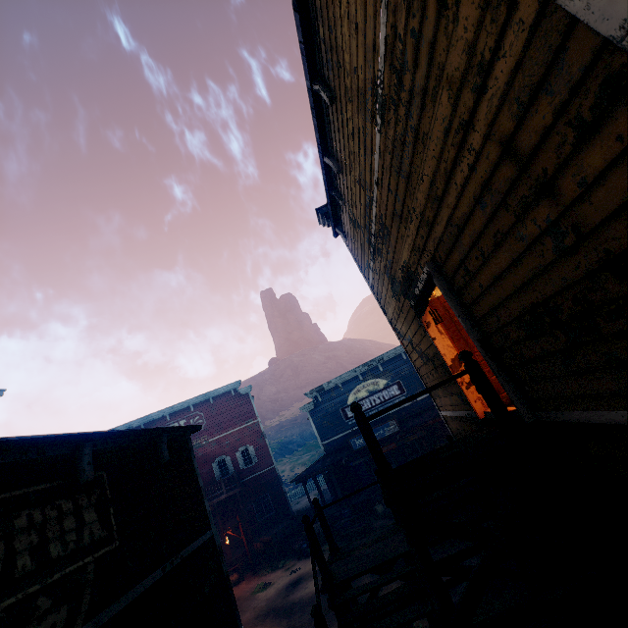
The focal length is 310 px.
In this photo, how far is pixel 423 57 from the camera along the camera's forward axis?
2750 millimetres

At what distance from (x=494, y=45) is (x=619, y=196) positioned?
4.12 feet

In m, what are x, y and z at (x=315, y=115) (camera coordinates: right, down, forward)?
(0.03, -3.77, 5.96)

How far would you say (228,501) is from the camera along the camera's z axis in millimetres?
24891

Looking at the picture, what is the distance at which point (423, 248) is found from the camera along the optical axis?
459 centimetres

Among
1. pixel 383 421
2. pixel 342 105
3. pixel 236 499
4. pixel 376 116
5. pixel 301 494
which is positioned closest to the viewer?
pixel 376 116

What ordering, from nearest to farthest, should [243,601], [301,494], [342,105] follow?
[342,105], [243,601], [301,494]

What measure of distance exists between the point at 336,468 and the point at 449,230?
883 inches

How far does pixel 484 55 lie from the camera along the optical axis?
2160 millimetres

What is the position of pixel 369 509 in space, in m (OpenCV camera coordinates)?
(3.56, 12.58, 20.17)

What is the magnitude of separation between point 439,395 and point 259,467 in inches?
902

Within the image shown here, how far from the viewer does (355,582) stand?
509 inches

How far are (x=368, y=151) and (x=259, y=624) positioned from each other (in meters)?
17.9

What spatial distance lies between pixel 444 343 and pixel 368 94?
4.09 meters

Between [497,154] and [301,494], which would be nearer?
[497,154]

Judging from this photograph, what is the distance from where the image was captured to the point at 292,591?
48.4 ft

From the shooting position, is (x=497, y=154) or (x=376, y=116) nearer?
(x=497, y=154)

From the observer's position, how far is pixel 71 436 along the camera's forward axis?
4.11 meters

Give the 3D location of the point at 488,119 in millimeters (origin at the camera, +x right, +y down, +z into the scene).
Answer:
(1316, -1472, 2373)

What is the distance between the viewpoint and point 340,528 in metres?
19.0

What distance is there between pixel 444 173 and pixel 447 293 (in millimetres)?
1651

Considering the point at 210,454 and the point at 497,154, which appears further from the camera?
the point at 210,454

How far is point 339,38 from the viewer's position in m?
4.10
